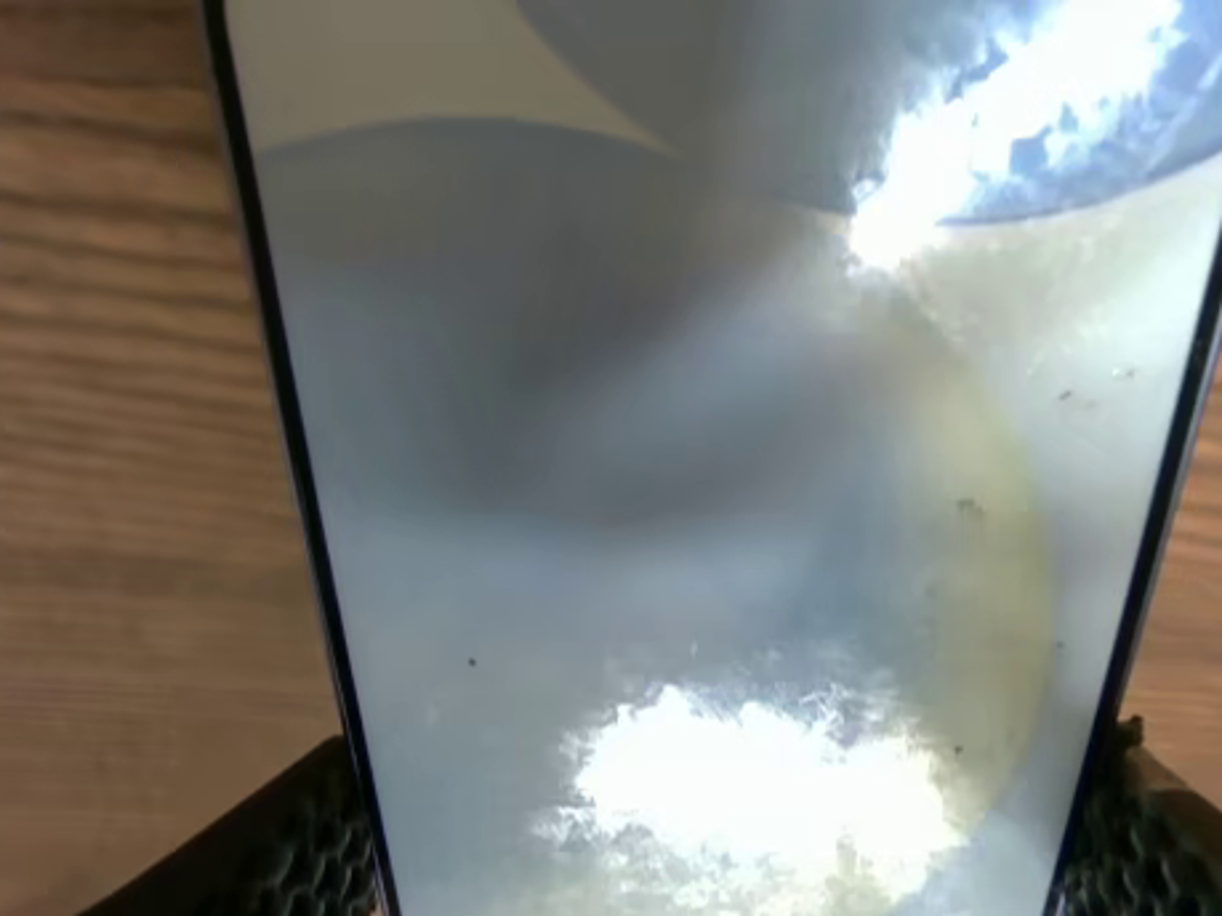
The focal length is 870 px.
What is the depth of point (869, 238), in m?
0.070
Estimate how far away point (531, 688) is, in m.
0.087
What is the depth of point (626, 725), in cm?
8.9
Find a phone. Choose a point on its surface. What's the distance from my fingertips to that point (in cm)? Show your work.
Where the fingertips would meet: pixel (680, 788), depth ≈ 9.5 cm
Phone: pixel (749, 275), depth ≈ 7.2 cm
Ahead = object depth - fingertip depth = 7.2 - 9.5 = -2.3 cm
Right of the fingertips ≈ 0.6 cm
Down from the fingertips ≈ -5.1 cm
Distance = sqrt(ahead^2 + right^2 + down^2) = sqrt((-2.3)^2 + 0.6^2 + (-5.1)^2) = 5.6 cm
